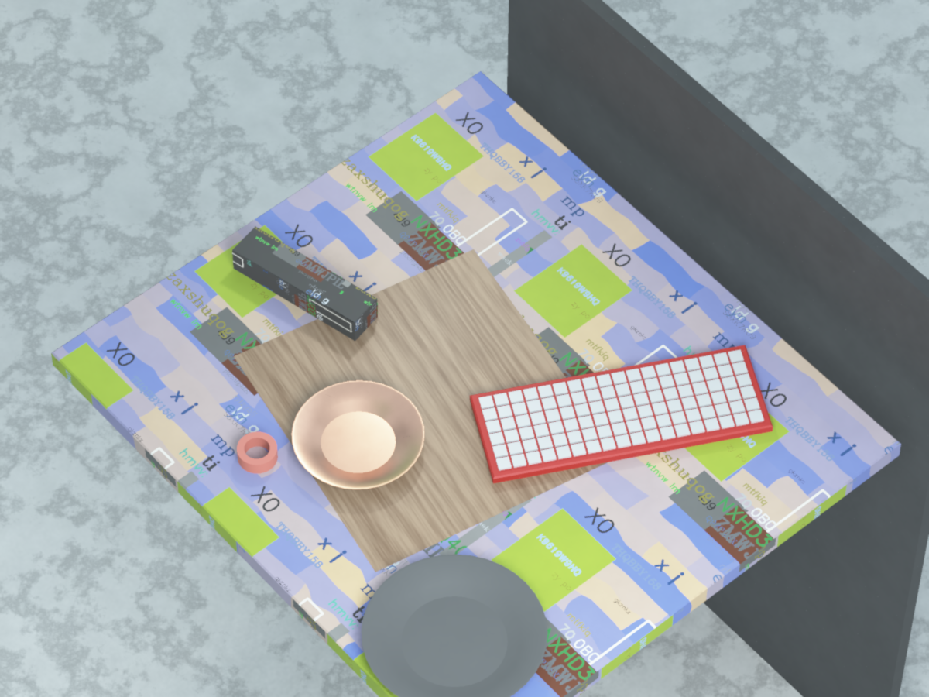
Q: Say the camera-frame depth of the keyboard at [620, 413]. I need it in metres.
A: 4.73 meters
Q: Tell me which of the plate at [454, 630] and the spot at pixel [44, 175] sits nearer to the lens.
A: The plate at [454, 630]
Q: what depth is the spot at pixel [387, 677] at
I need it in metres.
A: 4.50 meters
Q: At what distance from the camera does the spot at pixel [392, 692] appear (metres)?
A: 4.51 meters
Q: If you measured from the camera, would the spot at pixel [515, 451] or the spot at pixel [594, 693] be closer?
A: The spot at pixel [515, 451]
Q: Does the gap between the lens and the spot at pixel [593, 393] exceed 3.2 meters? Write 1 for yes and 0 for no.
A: 1
